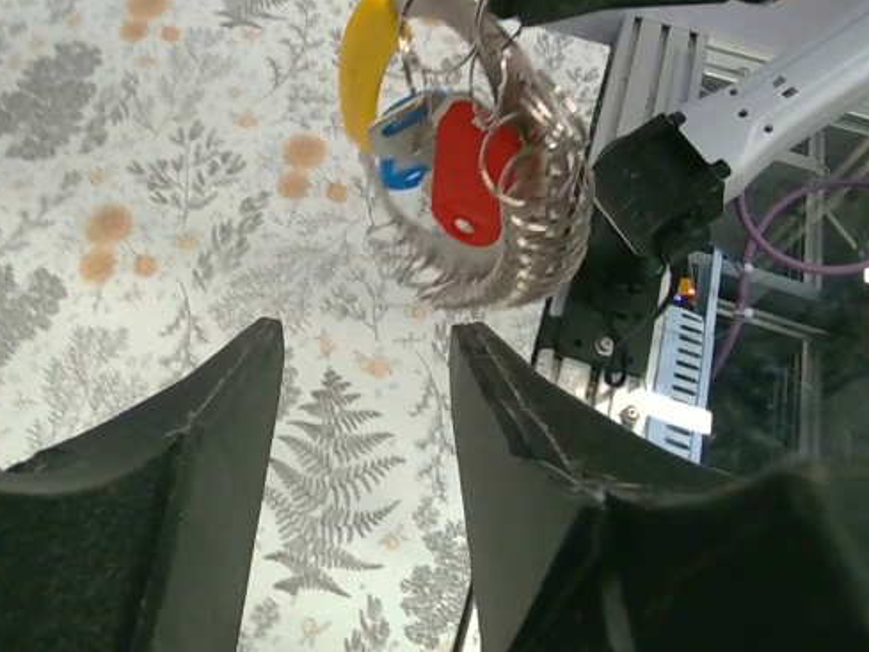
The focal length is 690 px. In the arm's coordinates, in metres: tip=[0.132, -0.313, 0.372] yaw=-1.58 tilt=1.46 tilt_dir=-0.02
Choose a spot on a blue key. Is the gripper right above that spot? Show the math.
Blue key: at (406, 144)
Where the gripper would land: (335, 582)
Offset right in the picture ≈ 0.010 m
Offset up in the picture ≈ 0.055 m
Picture right, in the arm's axes = (cos(yaw), sin(yaw)) = (cos(-1.58), sin(-1.58)) = (-0.009, -1.000)
Picture up, in the arm's axes = (-sin(yaw), cos(yaw)) = (1.000, -0.009)
Move = offset right × picture right + offset up × picture up = 0.010 × (-0.009, -1.000) + 0.055 × (1.000, -0.009) = (0.055, -0.010) m
Goal = tip + move = (0.132, -0.313) + (0.055, -0.010) = (0.187, -0.323) m
Distance to move = √(0.055² + (-0.010)²) = 0.056 m
Lined up (within 0.02 m)? 0.056 ≥ 0.02, so no
